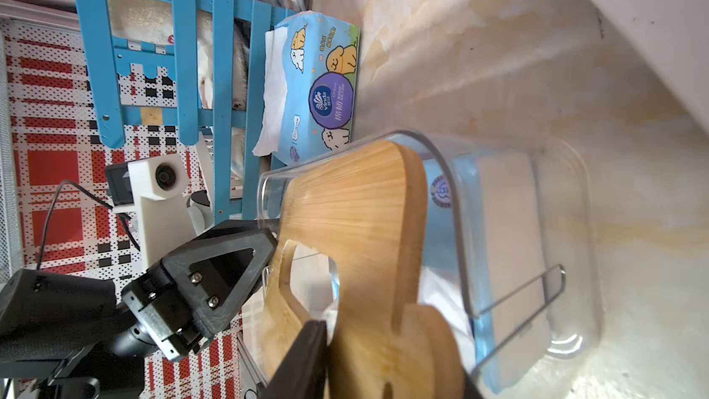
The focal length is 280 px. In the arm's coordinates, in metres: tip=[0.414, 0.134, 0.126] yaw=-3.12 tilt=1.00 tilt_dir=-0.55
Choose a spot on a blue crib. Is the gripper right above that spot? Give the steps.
Blue crib: at (187, 63)
Where the gripper would land: (368, 341)
Offset right in the picture ≈ -0.304 m
Offset up in the picture ≈ 0.175 m
Picture right, in the arm's axes = (cos(yaw), sin(yaw)) = (cos(-3.12), sin(-3.12)) = (-1.000, -0.022)
Picture up, in the arm's axes = (-sin(yaw), cos(yaw)) = (0.022, -1.000)
Move = offset right × picture right + offset up × picture up = -0.304 × (-1.000, -0.022) + 0.175 × (0.022, -1.000) = (0.308, -0.168) m
Target = tip + move = (0.414, 0.134) + (0.308, -0.168) = (0.722, -0.034) m
Distance to move = √(0.308² + (-0.168)²) = 0.351 m
Lined up (within 0.02 m)? 0.351 ≥ 0.02, so no
